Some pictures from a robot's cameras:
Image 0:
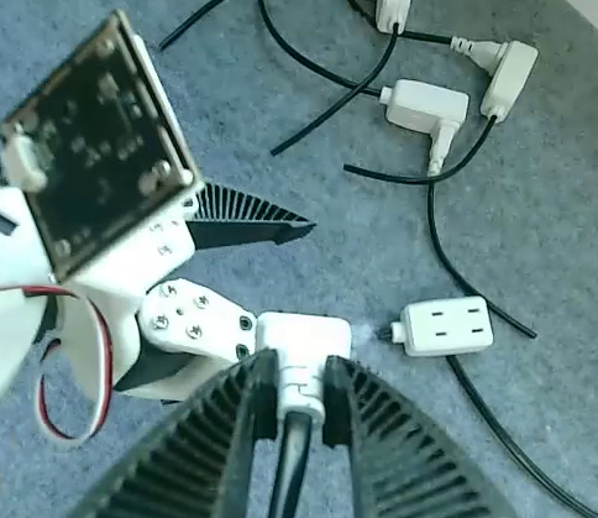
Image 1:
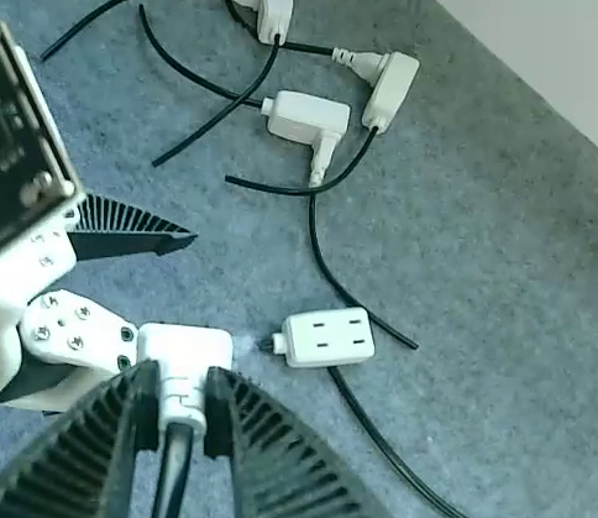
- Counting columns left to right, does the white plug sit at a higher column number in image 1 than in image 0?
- No
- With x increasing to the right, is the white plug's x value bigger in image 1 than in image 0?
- No
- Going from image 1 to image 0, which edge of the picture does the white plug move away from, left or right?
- Left
